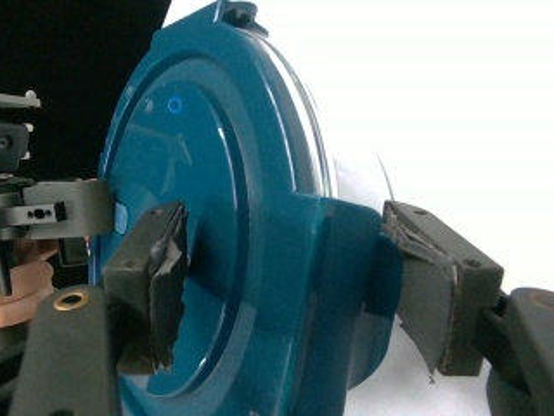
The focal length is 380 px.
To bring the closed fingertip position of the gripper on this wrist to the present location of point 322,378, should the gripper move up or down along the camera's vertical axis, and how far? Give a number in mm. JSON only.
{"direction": "down", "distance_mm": 28}

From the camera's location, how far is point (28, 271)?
0.677ft

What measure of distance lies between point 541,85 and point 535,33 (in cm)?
2.1

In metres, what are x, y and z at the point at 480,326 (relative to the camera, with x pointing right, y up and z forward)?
(0.036, -0.021, 0.068)

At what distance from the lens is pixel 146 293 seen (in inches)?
2.55

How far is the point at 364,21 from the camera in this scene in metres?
0.199

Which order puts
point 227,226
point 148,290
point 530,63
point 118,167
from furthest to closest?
point 118,167 → point 530,63 → point 227,226 → point 148,290

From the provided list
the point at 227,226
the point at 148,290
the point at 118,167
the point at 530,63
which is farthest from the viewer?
the point at 118,167

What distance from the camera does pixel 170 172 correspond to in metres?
0.121

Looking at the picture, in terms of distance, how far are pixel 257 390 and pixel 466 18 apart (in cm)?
16.3

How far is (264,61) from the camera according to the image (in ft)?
0.285

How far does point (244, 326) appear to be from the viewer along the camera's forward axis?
0.270 ft

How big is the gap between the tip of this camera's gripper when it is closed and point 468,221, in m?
0.071

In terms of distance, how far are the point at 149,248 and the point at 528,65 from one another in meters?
0.144

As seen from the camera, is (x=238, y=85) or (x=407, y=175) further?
(x=407, y=175)

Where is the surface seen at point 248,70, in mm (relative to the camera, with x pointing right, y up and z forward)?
(-7, 33, 89)

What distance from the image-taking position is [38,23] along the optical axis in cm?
66.5

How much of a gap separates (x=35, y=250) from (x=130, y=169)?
0.335ft

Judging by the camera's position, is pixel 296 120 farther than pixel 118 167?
No

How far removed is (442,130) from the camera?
15.3 cm

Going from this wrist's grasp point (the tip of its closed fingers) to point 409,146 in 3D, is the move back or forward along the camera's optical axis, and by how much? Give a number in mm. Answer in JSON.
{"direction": "forward", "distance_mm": 49}

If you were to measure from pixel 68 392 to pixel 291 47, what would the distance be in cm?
23.3

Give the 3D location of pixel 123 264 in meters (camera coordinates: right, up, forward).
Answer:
(-0.027, -0.010, 0.065)

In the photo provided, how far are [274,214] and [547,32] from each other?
0.126 meters

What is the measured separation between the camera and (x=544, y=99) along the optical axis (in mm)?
131

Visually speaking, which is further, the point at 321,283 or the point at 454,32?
the point at 454,32

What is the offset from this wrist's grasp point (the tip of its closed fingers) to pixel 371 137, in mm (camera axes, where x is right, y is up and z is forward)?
(42, 39, 64)
